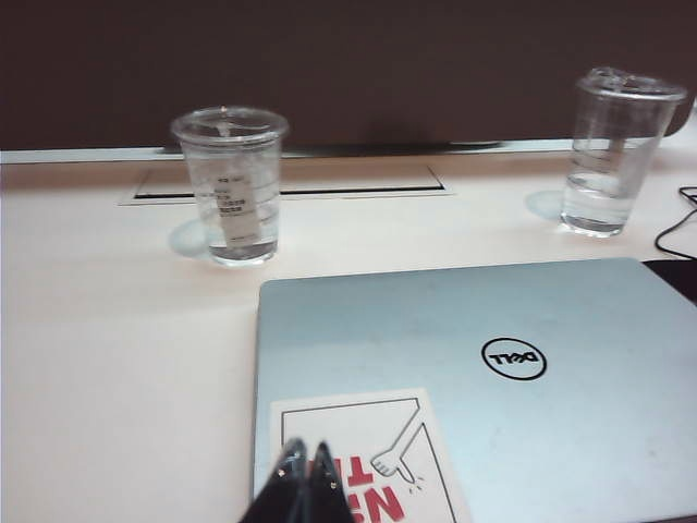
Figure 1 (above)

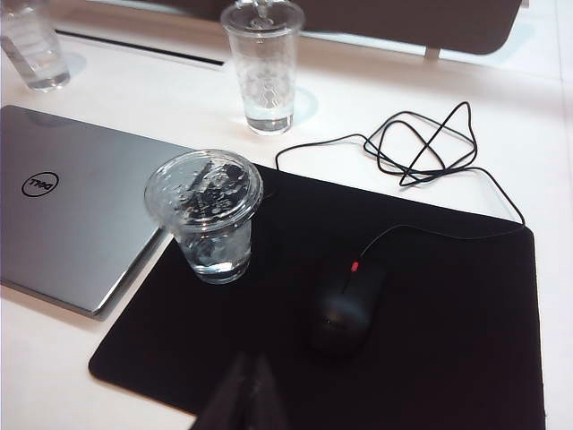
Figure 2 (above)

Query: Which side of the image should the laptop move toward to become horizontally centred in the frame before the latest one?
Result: Left
